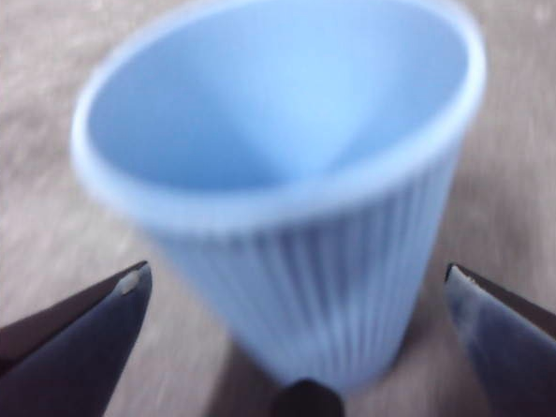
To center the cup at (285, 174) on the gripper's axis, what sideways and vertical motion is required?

0.005 m to the left / 0.025 m up

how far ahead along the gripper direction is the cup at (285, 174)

0.024 m

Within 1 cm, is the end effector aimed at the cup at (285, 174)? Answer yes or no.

no

